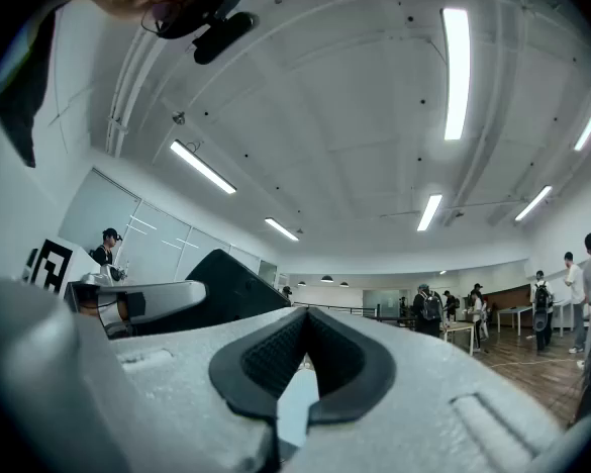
[request] What's the camera depth reading for the surface at (328,110) (cm)? Roughly is fine. Digits only.
[reply] 173
[request] Which is nearest the camera out of the surface at (321,249) and the surface at (360,270)?
[reply] surface at (360,270)
[request] Not the pixel distance, the real one: how far is the surface at (362,267) from the surface at (360,270) (cm)? Roughly is fine. Digits only.
[reply] 10
[request] What depth does the camera see the surface at (204,152) at (cm)? Roughly is fine. Digits only.
[reply] 263
[request] Quick one: the surface at (178,248) or the surface at (362,267), which is farther out from the camera?
[reply] surface at (362,267)
